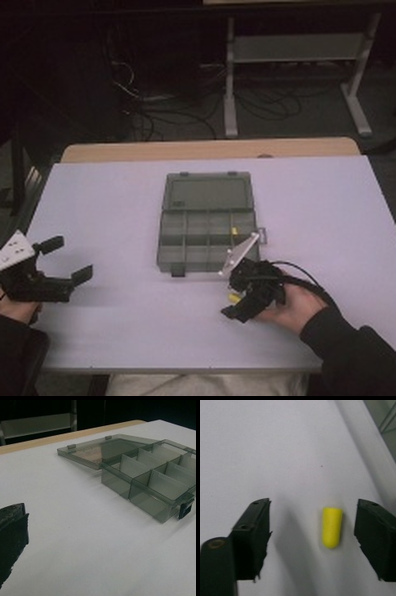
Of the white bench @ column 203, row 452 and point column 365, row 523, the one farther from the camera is the white bench @ column 203, row 452.
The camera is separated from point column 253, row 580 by 11.2 centimetres.
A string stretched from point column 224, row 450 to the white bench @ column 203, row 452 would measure 1.7 centimetres.
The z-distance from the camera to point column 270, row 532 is 11.6 centimetres.
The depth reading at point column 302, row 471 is 12.5 centimetres.
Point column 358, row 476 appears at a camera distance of 12.2 centimetres.
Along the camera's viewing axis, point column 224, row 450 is 13.1 centimetres out.
